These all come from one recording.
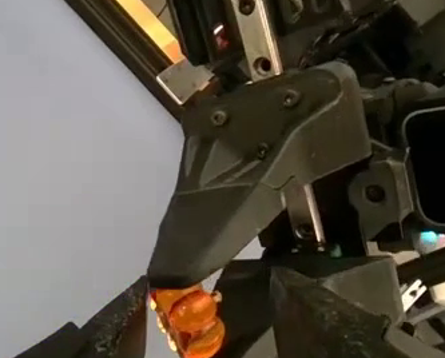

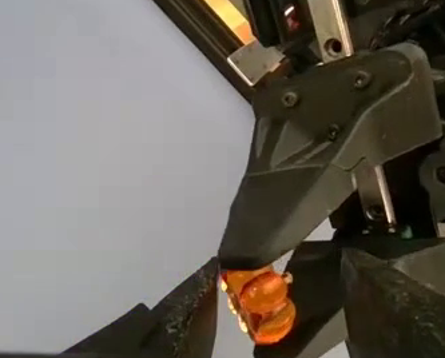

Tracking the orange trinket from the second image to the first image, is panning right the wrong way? Yes
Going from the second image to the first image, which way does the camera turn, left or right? Right
